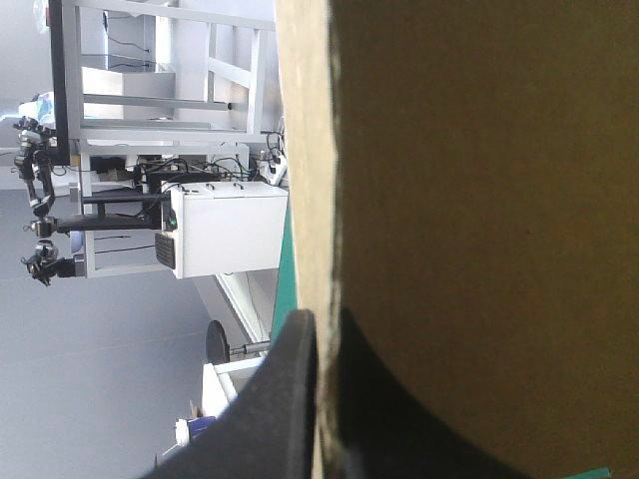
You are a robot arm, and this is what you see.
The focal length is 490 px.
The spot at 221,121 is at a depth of 312 centimeters.
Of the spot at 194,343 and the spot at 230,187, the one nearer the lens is the spot at 230,187.
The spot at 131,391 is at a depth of 268 centimeters.
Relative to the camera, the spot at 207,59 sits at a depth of 299 centimeters.
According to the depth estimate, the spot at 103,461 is 230 centimeters from the camera.
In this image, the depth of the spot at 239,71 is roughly 258 centimeters.
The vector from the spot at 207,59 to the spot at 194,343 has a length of 176 centimeters.
